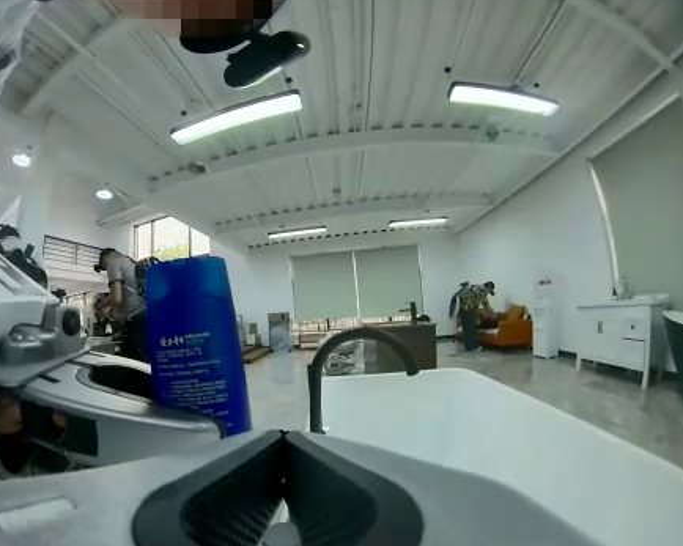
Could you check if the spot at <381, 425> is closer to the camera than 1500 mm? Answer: yep
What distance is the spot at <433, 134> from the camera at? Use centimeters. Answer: 261.4 cm
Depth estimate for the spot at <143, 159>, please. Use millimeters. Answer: 2136 mm
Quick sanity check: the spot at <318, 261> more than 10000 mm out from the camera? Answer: nope
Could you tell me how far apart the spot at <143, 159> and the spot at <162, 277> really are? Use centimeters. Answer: 328.6 cm
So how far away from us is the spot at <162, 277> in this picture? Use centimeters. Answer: 10.3 cm
